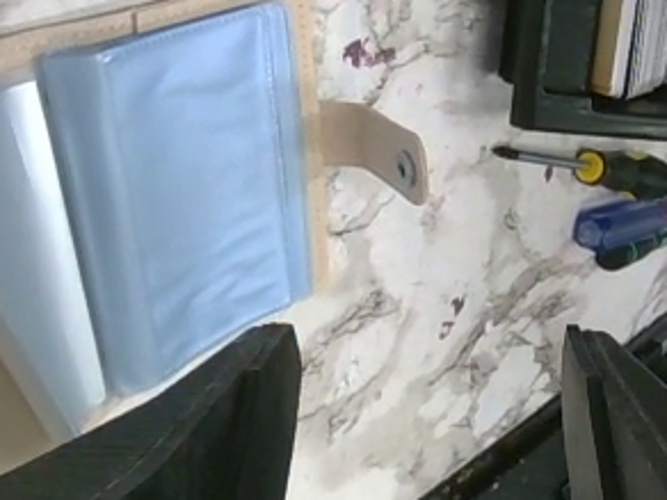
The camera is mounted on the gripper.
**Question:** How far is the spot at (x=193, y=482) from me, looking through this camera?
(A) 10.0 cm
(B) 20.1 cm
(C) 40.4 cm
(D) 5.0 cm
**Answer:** A

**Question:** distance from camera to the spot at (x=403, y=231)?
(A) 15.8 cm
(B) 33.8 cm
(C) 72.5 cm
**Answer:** B

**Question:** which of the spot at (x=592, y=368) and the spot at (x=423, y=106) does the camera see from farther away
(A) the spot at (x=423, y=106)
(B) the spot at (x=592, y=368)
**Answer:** A

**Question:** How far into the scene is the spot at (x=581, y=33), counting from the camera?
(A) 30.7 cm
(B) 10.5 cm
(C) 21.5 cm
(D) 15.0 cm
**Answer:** A

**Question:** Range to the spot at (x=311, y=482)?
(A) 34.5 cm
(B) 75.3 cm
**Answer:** A

